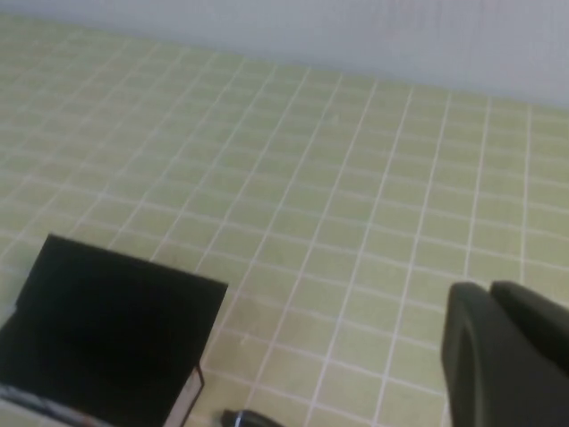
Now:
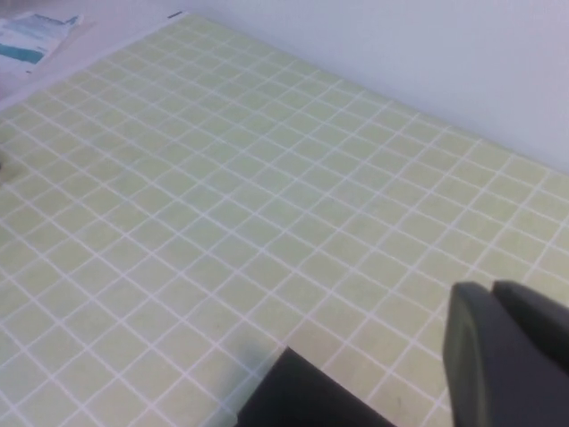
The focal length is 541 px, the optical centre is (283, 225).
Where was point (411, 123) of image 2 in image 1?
[154, 38]
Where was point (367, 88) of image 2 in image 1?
[105, 15]
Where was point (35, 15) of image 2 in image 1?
out of view
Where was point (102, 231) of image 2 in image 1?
out of view
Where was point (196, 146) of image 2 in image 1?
out of view
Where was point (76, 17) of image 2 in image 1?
out of view
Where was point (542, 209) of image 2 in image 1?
[274, 85]
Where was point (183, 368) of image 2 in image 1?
out of view
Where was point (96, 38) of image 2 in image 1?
out of view
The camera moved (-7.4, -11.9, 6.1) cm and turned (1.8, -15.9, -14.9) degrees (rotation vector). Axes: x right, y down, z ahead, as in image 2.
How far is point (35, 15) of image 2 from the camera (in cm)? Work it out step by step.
Match in image 1: out of view, so can't triangulate
Depth by eye ≈ 101.1 cm
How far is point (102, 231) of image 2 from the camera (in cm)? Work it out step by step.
Match in image 1: out of view, so can't triangulate
Depth by eye ≈ 64.2 cm
